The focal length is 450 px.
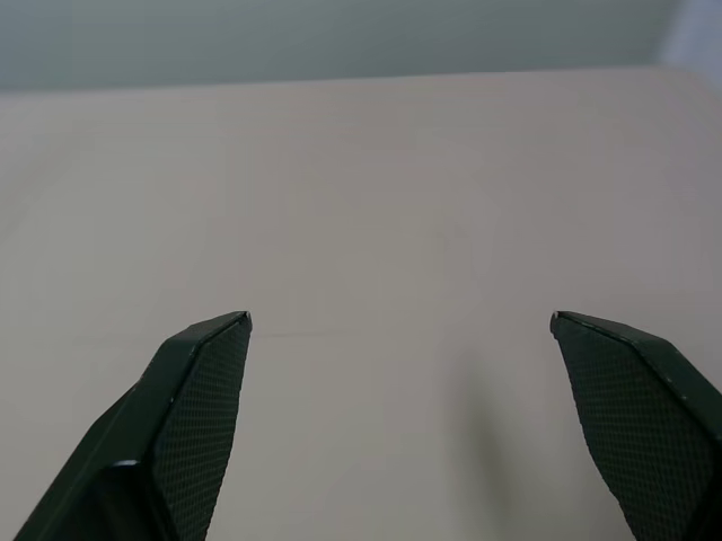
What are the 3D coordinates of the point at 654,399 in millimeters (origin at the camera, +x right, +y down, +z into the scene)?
(46, 20, 67)

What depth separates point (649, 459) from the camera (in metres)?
0.07

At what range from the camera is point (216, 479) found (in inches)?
3.02

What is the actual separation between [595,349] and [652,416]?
18mm

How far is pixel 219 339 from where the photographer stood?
0.08m

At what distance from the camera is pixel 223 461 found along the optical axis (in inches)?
3.20

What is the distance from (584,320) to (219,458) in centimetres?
7.6

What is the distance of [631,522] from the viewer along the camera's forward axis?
2.85 inches

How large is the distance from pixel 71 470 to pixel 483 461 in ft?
0.52

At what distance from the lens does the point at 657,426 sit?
0.07 metres

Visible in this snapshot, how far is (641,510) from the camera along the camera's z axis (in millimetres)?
70

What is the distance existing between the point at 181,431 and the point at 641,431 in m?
0.07

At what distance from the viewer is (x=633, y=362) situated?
72mm

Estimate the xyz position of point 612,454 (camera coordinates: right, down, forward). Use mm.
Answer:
(46, 33, 79)

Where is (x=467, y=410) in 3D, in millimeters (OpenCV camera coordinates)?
(49, 61, 194)

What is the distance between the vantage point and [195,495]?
0.221 feet
